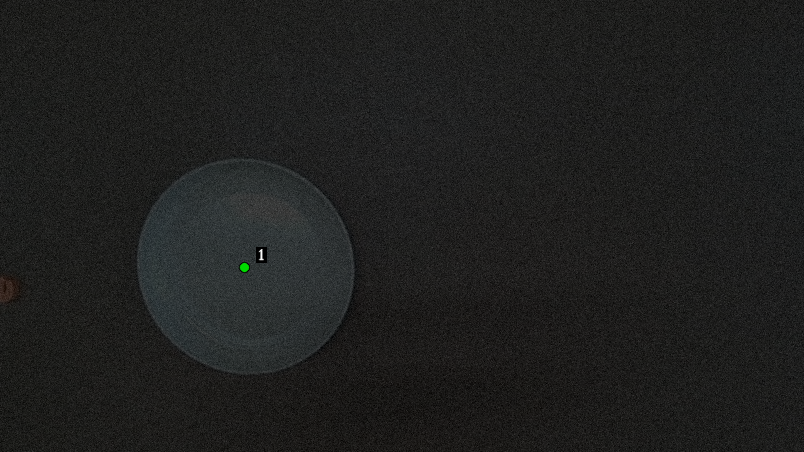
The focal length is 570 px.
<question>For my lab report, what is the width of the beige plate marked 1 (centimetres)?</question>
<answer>19.9 centimetres.</answer>
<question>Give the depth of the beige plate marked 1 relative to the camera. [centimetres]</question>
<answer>53.4 centimetres.</answer>
